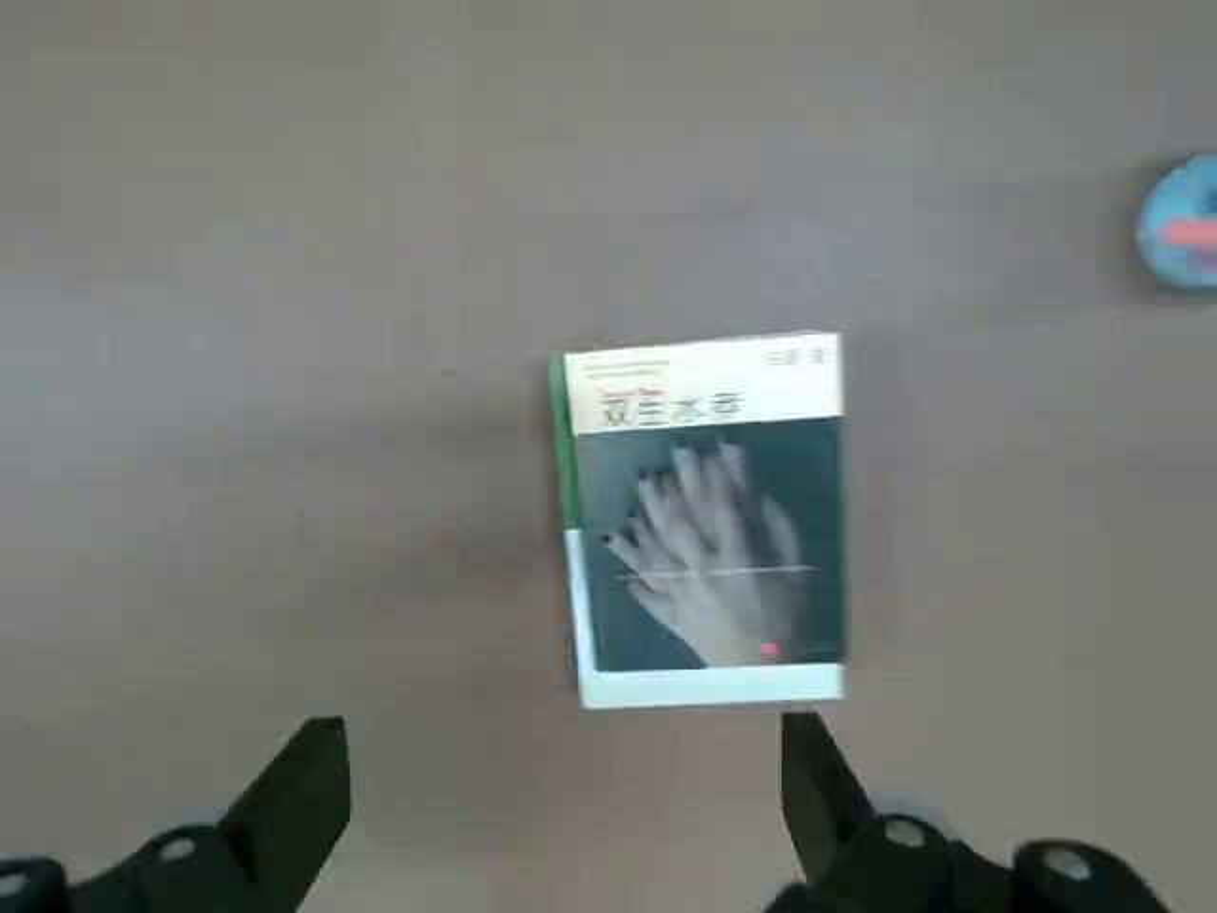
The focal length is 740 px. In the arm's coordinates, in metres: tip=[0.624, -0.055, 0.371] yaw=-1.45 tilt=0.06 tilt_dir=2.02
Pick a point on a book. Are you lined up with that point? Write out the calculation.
Book: at (698, 447)
Going straight down, the gripper lands at: (626, 479)
Error right in the image ≈ 0.046 m
Error up in the image ≈ 0.021 m
Image right, in the arm's axes = (cos(yaw), sin(yaw)) = (cos(-1.45), sin(-1.45)) = (0.121, -0.993)
Image up, in the arm's axes = (-sin(yaw), cos(yaw)) = (0.993, 0.121)
Move = error right × image right + error up × image up = 0.046 × (0.121, -0.993) + 0.021 × (0.993, 0.121) = (0.026, -0.043) m
Target = tip + move = (0.624, -0.055) + (0.026, -0.043) = (0.650, -0.098) m
Distance to move = √(0.026² + (-0.043)²) = 0.050 m
Lined up (within 0.02 m)? 0.050 ≥ 0.02, so no
